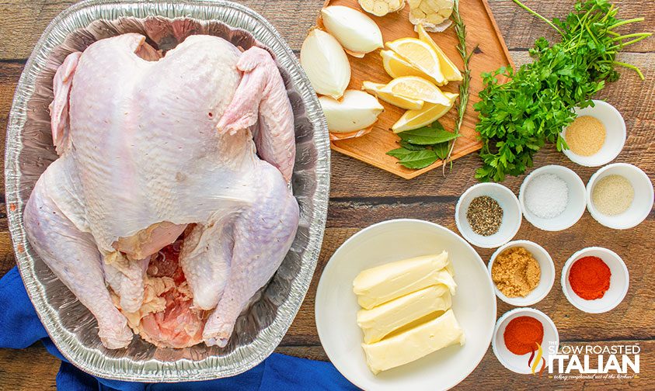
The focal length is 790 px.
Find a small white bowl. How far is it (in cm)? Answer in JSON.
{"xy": [614, 282], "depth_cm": 102.6}
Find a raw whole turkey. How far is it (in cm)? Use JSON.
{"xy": [166, 187], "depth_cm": 77.0}
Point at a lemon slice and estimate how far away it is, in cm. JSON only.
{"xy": [417, 90], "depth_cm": 96.2}
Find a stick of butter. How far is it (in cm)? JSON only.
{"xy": [401, 279], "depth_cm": 96.1}
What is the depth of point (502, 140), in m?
0.986
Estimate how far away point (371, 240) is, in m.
0.979
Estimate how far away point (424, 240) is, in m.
0.989
